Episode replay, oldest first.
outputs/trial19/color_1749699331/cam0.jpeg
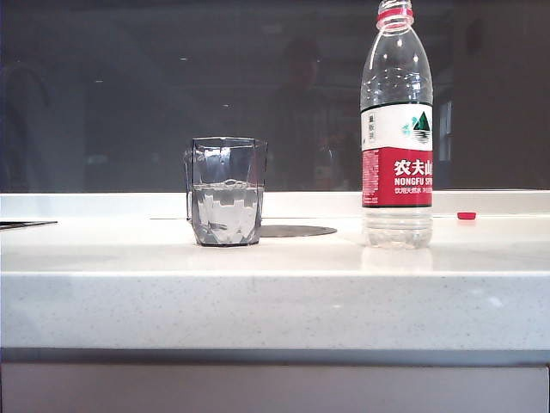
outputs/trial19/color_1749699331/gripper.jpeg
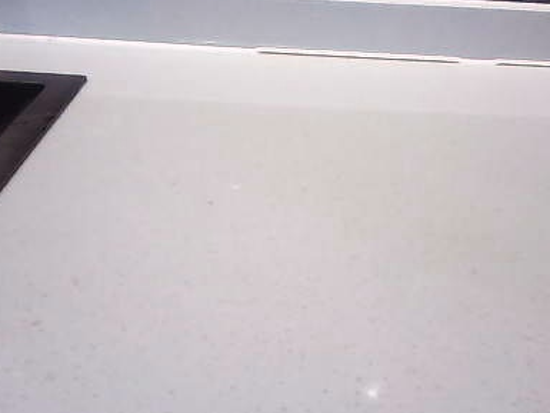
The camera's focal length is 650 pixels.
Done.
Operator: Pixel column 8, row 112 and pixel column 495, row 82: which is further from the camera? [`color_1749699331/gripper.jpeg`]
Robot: Farther: pixel column 495, row 82
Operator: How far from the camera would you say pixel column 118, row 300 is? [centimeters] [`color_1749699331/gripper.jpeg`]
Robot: 28.2cm from the camera.
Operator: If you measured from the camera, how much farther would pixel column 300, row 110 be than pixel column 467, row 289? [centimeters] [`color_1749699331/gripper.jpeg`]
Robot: 19.2cm, approximately.
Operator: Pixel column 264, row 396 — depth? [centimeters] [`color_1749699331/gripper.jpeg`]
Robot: Estimated at 23.7cm.
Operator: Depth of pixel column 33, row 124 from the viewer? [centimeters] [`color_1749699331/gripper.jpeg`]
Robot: Approximately 43.9cm.
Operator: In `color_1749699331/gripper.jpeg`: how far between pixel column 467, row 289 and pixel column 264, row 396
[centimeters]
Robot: Around 11.7cm.
